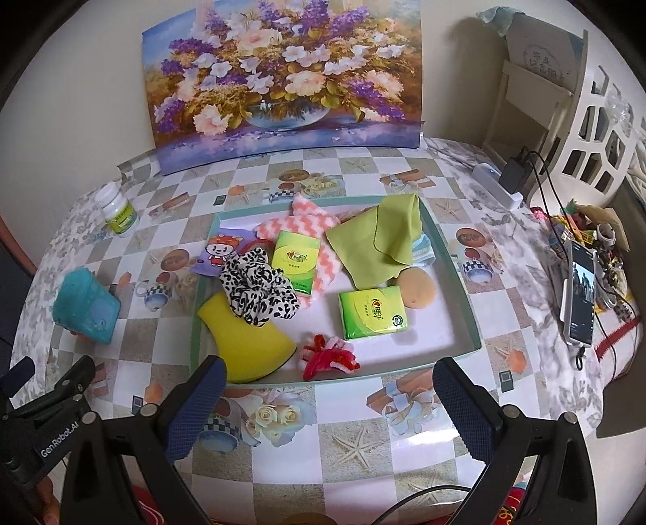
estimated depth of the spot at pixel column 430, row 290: 26.2 cm
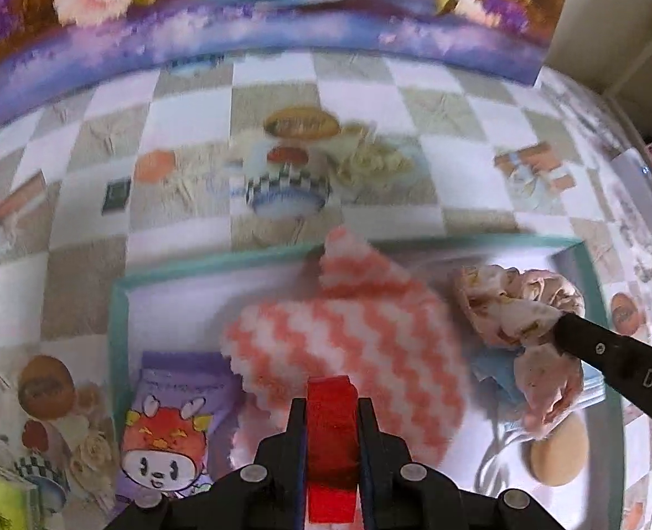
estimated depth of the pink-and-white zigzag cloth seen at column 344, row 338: 14.4 cm
